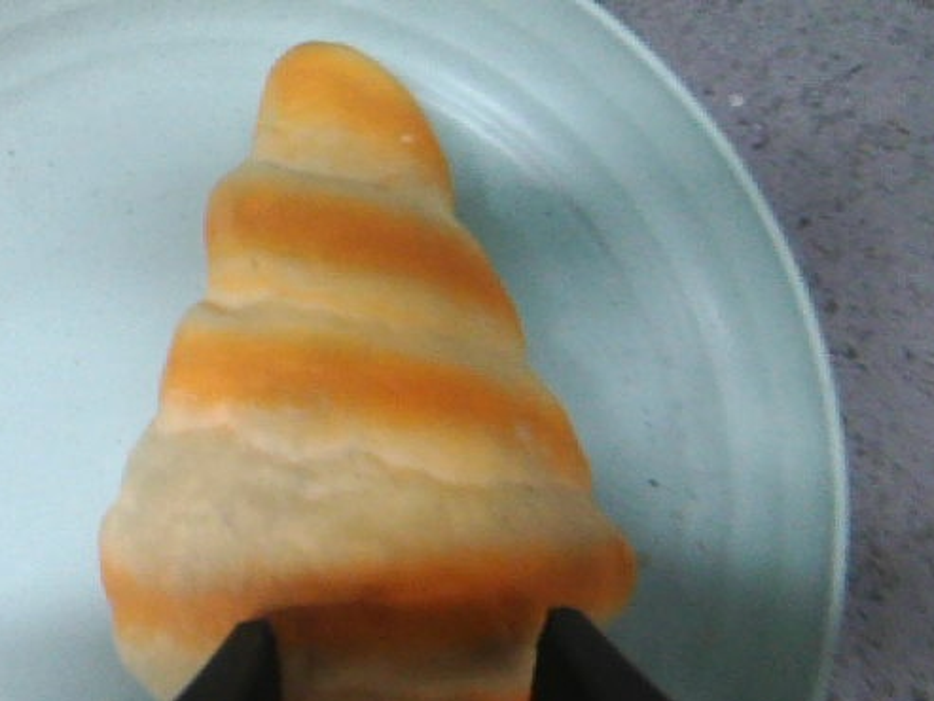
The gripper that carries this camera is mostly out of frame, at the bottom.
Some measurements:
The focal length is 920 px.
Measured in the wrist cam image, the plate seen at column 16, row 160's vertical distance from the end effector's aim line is two inches up.
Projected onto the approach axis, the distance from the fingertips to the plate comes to three inches.
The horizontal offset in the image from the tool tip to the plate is three inches left.
